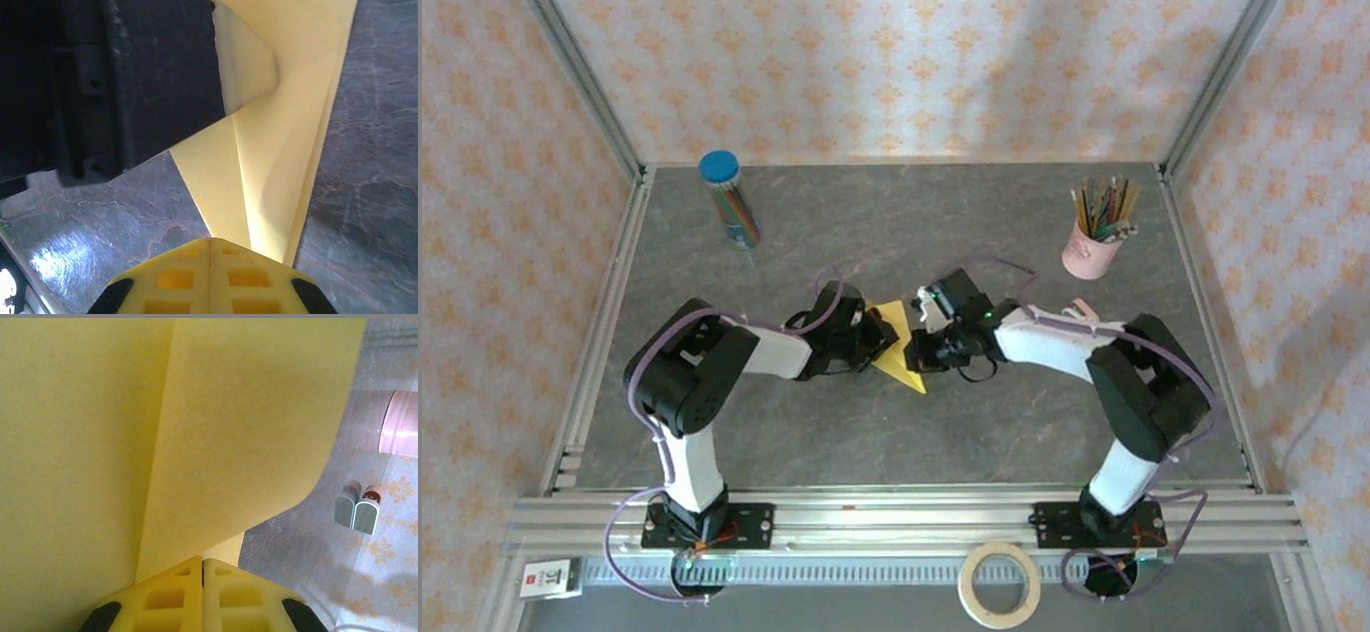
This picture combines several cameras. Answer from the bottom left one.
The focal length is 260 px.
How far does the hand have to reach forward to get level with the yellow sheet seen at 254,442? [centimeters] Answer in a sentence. Depth-wise, along the approach, the yellow sheet seen at 254,442 lies in front of the fingers by 3.0 cm.
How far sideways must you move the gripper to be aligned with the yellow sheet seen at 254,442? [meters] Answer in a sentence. To be in line with the yellow sheet seen at 254,442, the fingertips should slide 0.018 m to the right.
